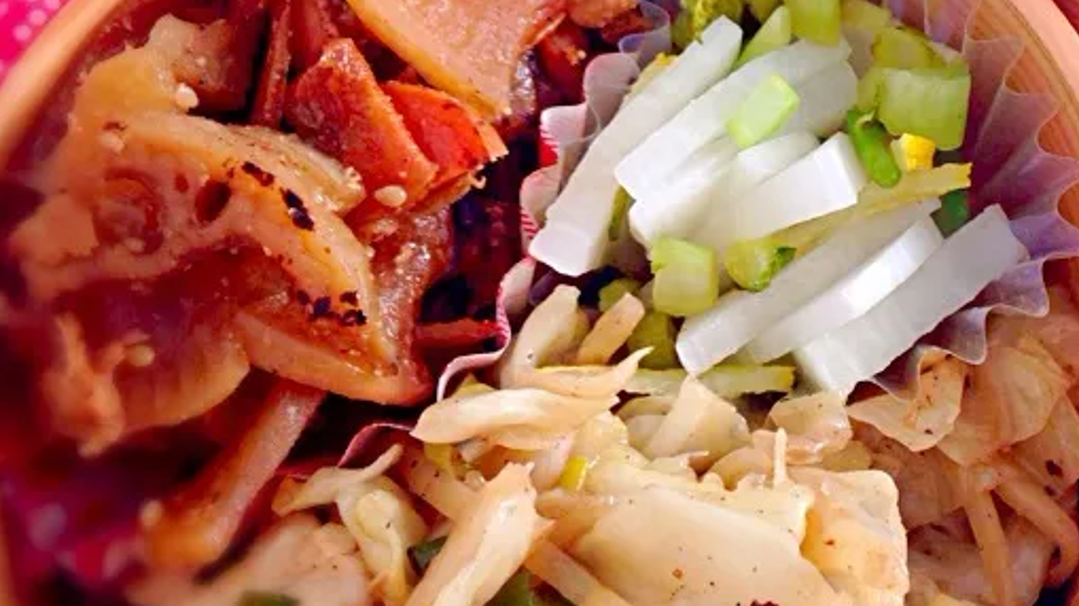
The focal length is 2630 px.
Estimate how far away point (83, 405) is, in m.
0.238
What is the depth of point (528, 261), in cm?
26.2
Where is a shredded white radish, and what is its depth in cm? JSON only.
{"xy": [617, 140], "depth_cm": 26.7}
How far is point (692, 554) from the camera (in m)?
0.241
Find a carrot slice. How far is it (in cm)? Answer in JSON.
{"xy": [357, 121], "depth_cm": 25.4}
